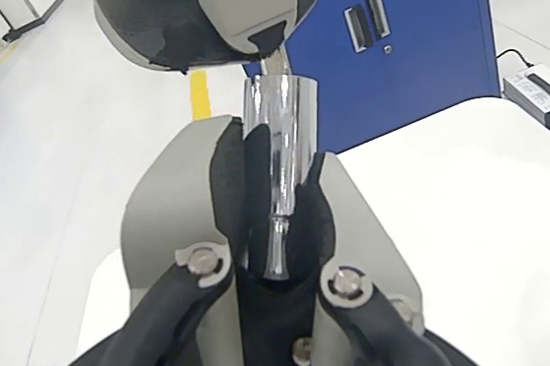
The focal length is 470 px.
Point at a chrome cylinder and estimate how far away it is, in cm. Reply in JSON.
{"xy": [280, 103], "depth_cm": 11.5}
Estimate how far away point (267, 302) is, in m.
0.107
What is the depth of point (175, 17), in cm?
11.6
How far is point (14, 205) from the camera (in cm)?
234.2
